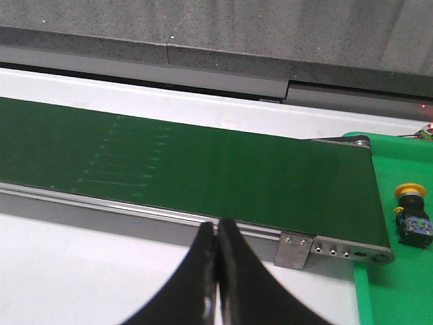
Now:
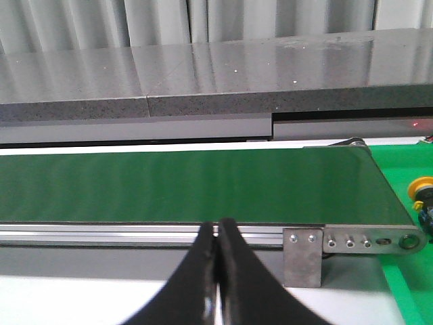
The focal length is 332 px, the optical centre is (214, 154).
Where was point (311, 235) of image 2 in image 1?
[303, 240]
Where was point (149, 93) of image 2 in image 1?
[169, 40]
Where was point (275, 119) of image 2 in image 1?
[291, 82]
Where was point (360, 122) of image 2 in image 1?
[372, 100]
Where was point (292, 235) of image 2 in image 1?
[288, 238]
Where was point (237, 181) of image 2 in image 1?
[248, 172]
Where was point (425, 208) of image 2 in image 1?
[404, 214]
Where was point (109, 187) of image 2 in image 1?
[133, 161]
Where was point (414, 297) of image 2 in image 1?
[372, 291]
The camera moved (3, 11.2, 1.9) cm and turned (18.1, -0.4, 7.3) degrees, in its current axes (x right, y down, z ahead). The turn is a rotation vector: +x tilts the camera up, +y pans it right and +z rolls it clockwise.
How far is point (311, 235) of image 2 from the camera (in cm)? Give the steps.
In image 1: (303, 240)
Lens distortion: small
Corrected for the turn = (303, 240) rotated by (-18.1, 0.4, -7.3) degrees = (337, 352)
Parallax in y = 352 - 235 = 117 px
Pixels from centre = 352 - 154 = 198 px
Depth = (focal length × move down - pixels from centre × move ahead) / parallax = (332 × 11.2 - 198 × 1.9) / 117 = (3718.4 - 376.2) / 117 = 3342.2 / 117 = 28.6 cm
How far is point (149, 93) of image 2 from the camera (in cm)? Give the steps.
In image 1: (169, 40)
Lens distortion: small
Corrected for the turn = (169, 40) rotated by (-18.1, 0.4, -7.3) degrees = (167, 155)
Parallax in y = 155 - 93 = 62 px
Pixels from centre = 155 - 154 = 1 px
Depth = (focal length × move down - pixels from centre × move ahead) / parallax = (332 × 11.2 - 1 × 1.9) / 62 = (3718.4 - 1.9) / 62 = 3716.5 / 62 = 59.9 cm
